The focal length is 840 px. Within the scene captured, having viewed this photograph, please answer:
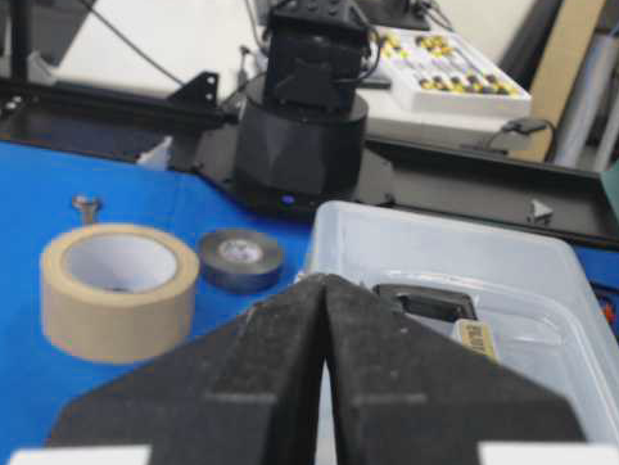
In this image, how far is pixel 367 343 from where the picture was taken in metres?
0.109

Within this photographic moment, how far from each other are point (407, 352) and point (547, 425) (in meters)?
0.026

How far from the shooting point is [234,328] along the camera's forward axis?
0.117m

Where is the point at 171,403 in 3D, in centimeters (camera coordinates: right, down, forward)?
(-1.4, 1.8, 8.7)

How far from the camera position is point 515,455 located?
7.8 centimetres

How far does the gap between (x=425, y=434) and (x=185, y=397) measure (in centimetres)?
2.6

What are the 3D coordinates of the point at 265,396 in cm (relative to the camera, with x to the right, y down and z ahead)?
(-0.5, 1.8, 8.9)

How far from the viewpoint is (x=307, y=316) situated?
12.6 cm

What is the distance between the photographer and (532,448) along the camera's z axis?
0.078 m

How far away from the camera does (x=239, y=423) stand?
8.3 cm

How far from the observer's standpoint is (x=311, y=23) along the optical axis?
69.0 cm

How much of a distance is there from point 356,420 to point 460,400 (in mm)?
11

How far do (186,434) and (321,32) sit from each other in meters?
0.645

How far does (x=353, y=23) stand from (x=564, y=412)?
25.06 inches

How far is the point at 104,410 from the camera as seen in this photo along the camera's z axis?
0.281 ft

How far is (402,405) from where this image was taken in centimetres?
8.5

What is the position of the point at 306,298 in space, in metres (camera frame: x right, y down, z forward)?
(-0.001, 0.011, 0.133)

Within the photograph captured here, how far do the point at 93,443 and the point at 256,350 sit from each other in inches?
1.23
